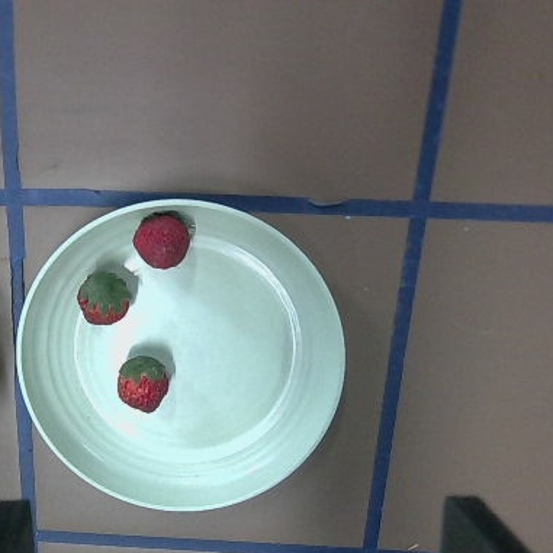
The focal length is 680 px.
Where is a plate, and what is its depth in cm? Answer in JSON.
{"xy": [264, 365], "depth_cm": 42.1}
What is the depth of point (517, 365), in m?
0.42
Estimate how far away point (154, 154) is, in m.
0.39
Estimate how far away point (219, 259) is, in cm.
40.0
